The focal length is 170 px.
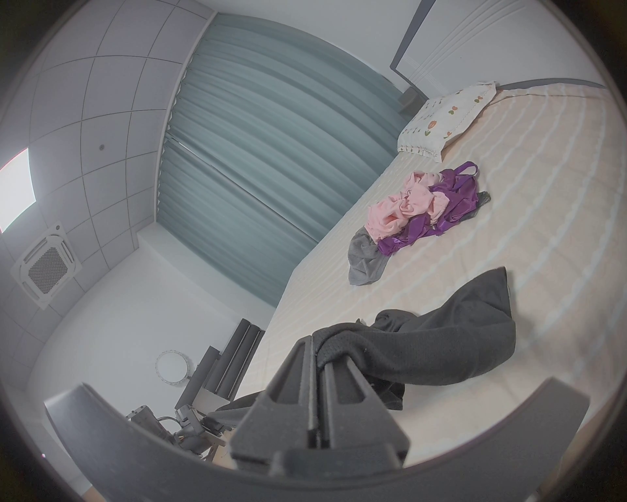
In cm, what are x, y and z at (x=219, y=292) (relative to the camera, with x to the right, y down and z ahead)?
(-152.0, 66.5, 249.9)

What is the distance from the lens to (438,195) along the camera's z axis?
13.90 inches

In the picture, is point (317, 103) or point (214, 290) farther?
point (214, 290)

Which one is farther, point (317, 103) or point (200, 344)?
point (200, 344)

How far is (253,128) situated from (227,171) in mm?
574

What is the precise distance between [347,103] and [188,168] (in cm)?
201.2

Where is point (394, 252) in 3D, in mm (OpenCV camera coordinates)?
(249, 4, 486)

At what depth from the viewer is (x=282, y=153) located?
1.499 m

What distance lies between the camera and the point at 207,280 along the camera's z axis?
2.478 meters

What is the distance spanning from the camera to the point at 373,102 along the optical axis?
3.636 ft

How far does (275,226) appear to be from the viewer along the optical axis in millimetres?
1982

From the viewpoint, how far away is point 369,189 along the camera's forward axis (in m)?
1.215

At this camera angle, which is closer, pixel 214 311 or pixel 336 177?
pixel 336 177

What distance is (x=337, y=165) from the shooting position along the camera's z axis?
147.5 centimetres

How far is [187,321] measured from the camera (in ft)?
7.090

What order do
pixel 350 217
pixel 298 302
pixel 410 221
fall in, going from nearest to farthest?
pixel 410 221 → pixel 298 302 → pixel 350 217

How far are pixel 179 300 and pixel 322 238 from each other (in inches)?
98.01

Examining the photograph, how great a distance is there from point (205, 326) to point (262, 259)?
1481 millimetres

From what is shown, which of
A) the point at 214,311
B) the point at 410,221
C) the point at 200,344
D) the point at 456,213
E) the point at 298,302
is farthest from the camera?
the point at 214,311

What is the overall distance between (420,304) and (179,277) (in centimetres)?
315.2

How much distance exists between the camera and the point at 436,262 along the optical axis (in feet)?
1.060

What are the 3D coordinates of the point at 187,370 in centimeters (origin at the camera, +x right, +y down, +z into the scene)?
(-178.6, 169.5, 175.1)

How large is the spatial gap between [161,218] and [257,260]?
2.042 meters
